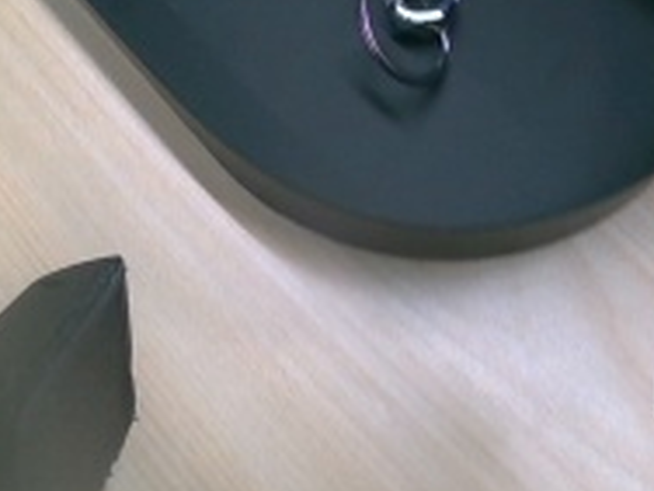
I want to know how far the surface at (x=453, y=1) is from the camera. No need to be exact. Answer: 197 millimeters
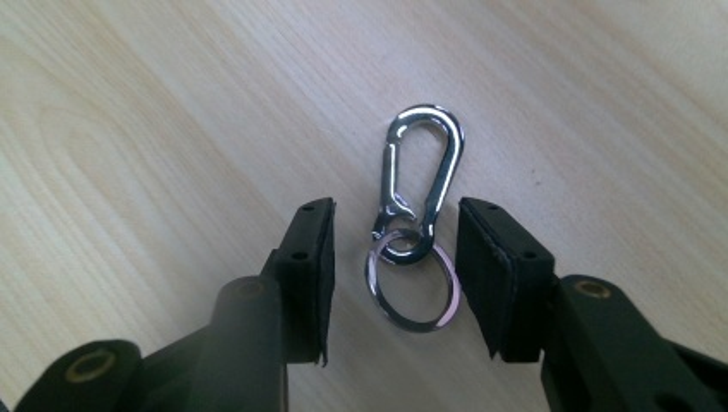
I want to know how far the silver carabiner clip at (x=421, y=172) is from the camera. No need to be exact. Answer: 117 millimeters
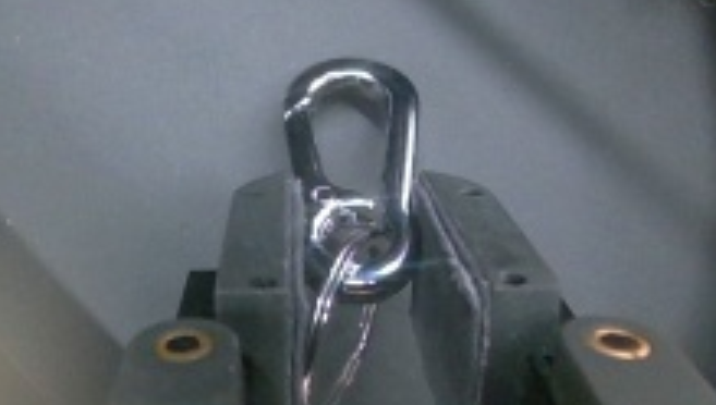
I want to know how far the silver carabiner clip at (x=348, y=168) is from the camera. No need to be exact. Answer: 121 millimeters
